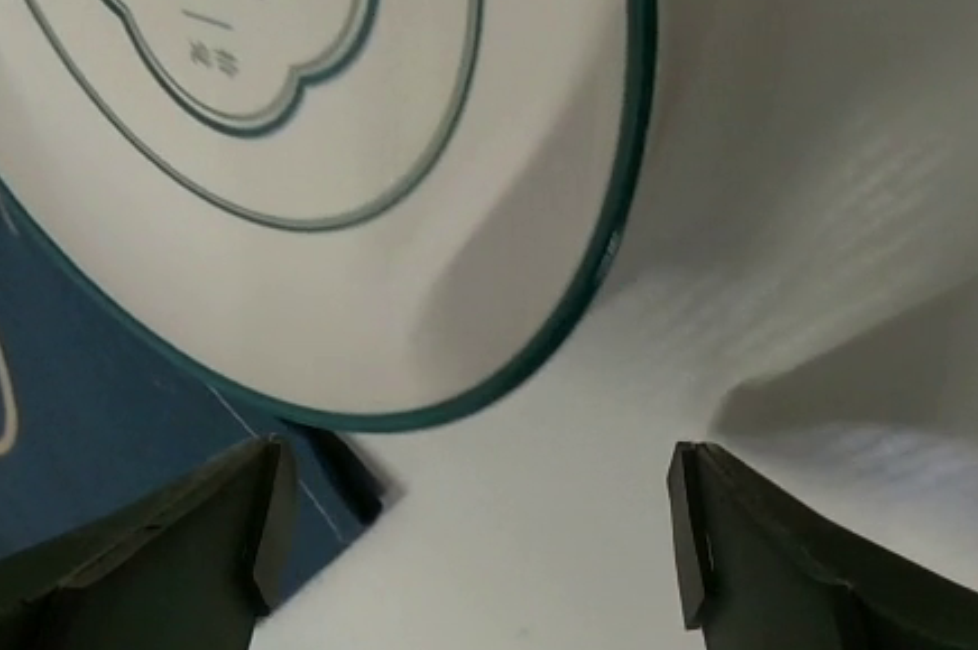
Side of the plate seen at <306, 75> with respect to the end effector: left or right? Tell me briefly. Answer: Relative to the end effector, the plate seen at <306, 75> falls on the left.
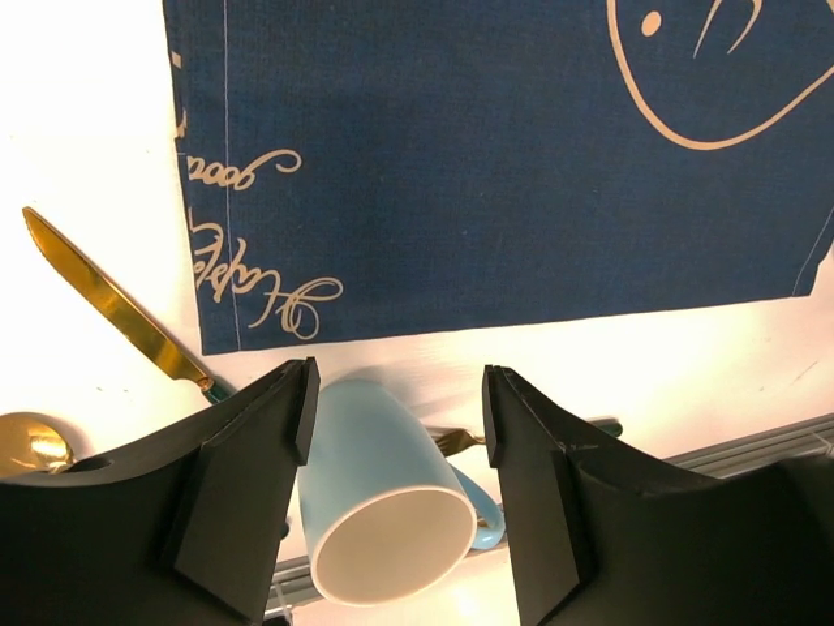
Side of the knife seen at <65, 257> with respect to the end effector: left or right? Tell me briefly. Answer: Relative to the end effector, the knife seen at <65, 257> falls on the left.
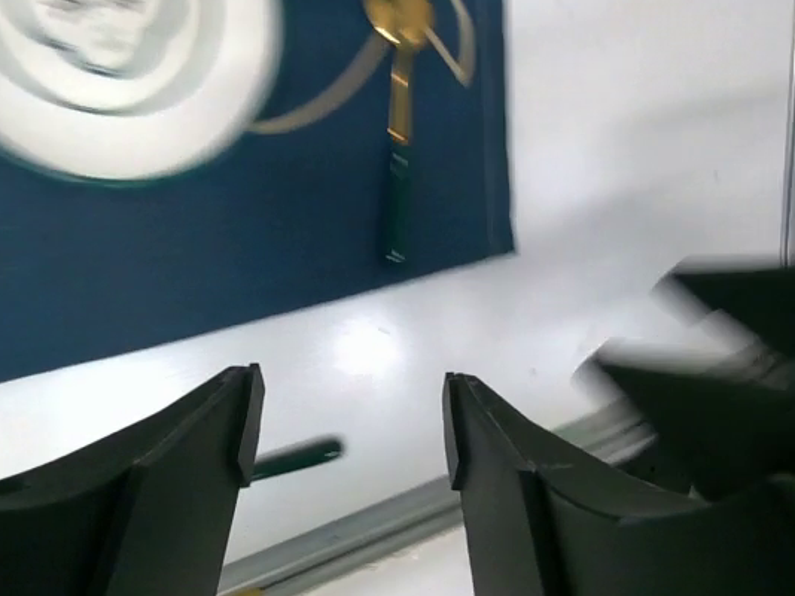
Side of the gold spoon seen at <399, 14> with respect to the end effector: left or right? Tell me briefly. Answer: Relative to the end effector, the gold spoon seen at <399, 14> falls on the right.
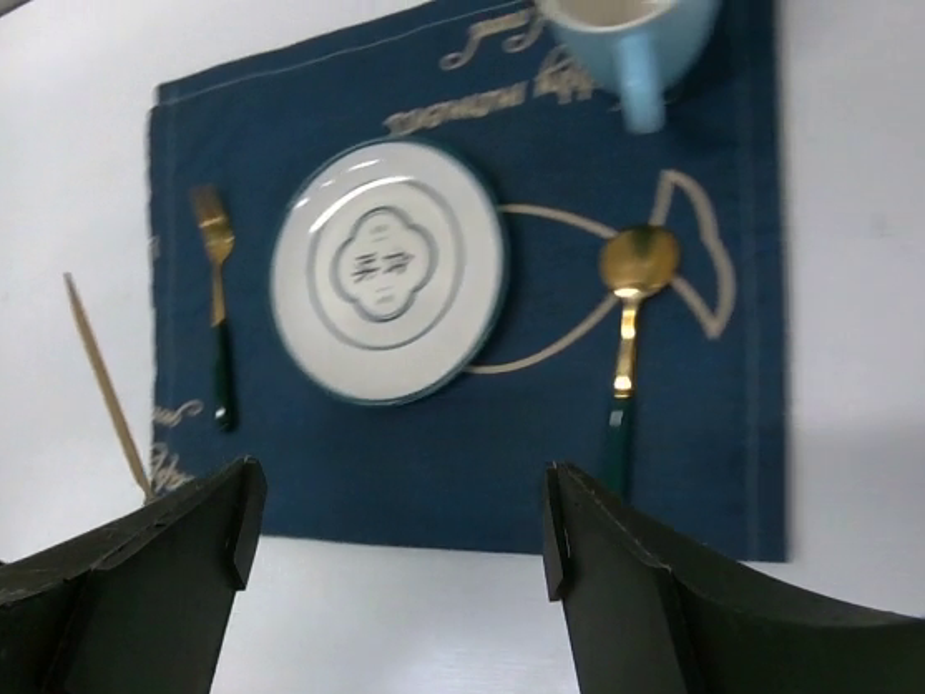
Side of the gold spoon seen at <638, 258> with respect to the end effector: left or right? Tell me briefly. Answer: Relative to the end effector, the gold spoon seen at <638, 258> falls on the right.
